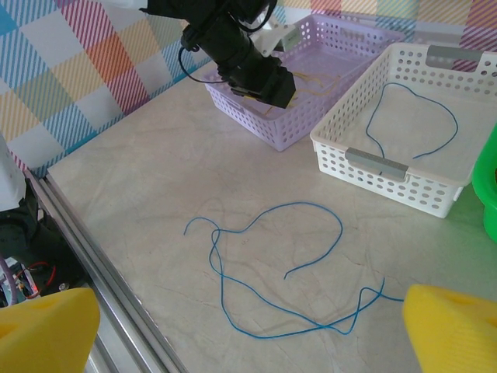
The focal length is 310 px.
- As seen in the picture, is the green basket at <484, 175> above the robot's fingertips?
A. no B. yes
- B
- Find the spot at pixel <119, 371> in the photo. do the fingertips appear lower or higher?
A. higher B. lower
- A
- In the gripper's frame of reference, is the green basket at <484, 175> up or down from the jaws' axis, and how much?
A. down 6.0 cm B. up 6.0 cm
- A
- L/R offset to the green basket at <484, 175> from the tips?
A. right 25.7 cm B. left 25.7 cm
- A
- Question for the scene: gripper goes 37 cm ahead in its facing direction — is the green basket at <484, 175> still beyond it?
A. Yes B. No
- B
